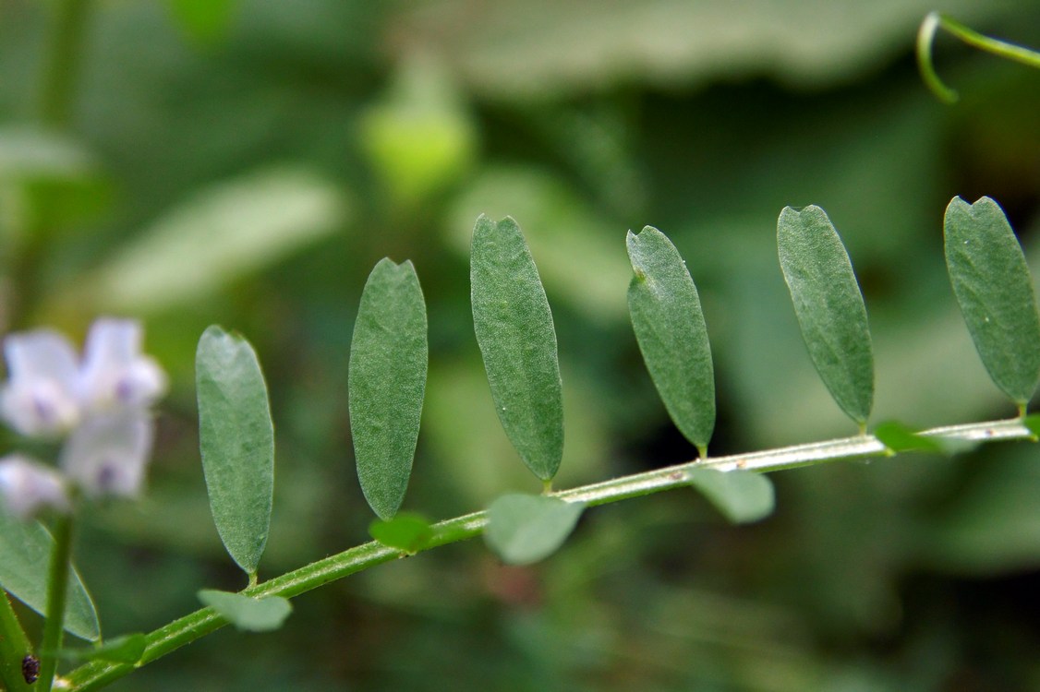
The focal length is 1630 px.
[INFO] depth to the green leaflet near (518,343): 3.4 inches
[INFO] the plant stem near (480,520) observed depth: 3.1 inches
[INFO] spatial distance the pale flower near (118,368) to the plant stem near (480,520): 0.8 inches
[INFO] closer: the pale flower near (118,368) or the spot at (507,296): the pale flower near (118,368)
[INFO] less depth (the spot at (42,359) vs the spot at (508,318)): the spot at (42,359)
